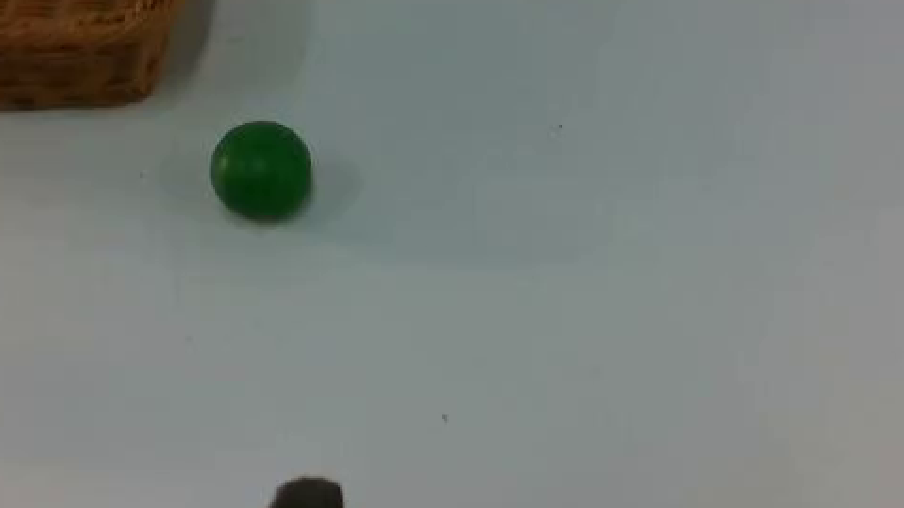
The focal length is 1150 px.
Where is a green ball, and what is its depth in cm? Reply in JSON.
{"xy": [259, 159], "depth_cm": 49.6}
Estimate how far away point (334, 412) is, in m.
0.46
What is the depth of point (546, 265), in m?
0.50
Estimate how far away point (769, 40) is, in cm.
58.2
